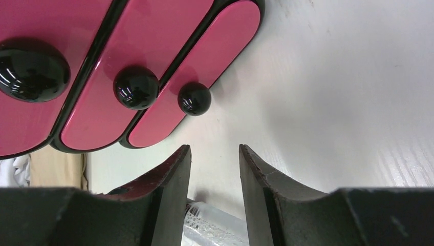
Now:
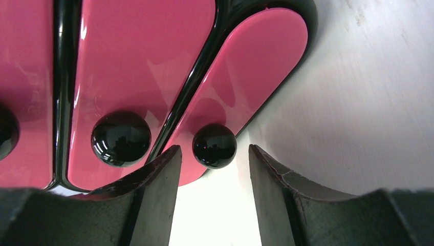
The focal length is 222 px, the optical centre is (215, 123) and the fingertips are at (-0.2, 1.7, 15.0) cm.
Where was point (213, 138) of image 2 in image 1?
[195, 92]
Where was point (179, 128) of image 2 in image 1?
[168, 85]
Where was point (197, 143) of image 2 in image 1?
[183, 96]
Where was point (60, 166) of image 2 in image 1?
[60, 122]
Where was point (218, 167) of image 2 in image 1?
[197, 114]
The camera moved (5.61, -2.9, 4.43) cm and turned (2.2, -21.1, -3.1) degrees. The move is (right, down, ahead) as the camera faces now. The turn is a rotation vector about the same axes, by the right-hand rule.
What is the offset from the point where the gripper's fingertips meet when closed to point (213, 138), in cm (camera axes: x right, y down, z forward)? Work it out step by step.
In image 1: (195, 92)
Lens distortion: small
Without the rotation = (195, 92) rotated by (-2.2, 21.1, 3.1) degrees = (280, 101)
Shift in x = 280 - 213 = 67 px
Pixels from centre = 280 - 215 = 65 px
Depth = (focal length · move right - pixels from centre · move ahead) / shift = (222 · 5.61 - 65 · 4.43) / 67 = (1245.42 - 287.95) / 67 = 957.47 / 67 = 14.3 cm
Right of the camera = (x - centre x) · depth / focal length = (213 - 215) · 14.3 / 222 = -0.1 cm
Down from the camera = (y - centre y) · depth / focal length = (138 - 123) · 14.3 / 222 = 1.0 cm
Offset = (right, down, depth) - fingertips = (-0.1, 1.0, 14.3) - (-0.2, 1.7, 15.0) = (0.1, -0.7, -0.7) cm
If I closed now, would that point be between the fingertips? yes
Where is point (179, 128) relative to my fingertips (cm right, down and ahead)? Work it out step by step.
In image 1: (168, 85)
Lens distortion: small
Without the rotation = (168, 85) rotated by (-2.2, 21.1, 3.1) degrees = (253, 94)
Shift in x = 253 - 179 = 74 px
Pixels from centre = 253 - 215 = 38 px
Depth = (focal length · move right - pixels from centre · move ahead) / shift = (222 · 5.61 - 38 · 4.43) / 74 = (1245.42 - 168.34) / 74 = 1077.08 / 74 = 14.6 cm
Right of the camera = (x - centre x) · depth / focal length = (179 - 215) · 14.6 / 222 = -2.4 cm
Down from the camera = (y - centre y) · depth / focal length = (128 - 123) · 14.6 / 222 = 0.3 cm
Offset = (right, down, depth) - fingertips = (-2.4, 0.3, 14.6) - (-0.2, 1.7, 15.0) = (-2.2, -1.4, -0.4) cm
If I closed now, would that point be between the fingertips? maybe
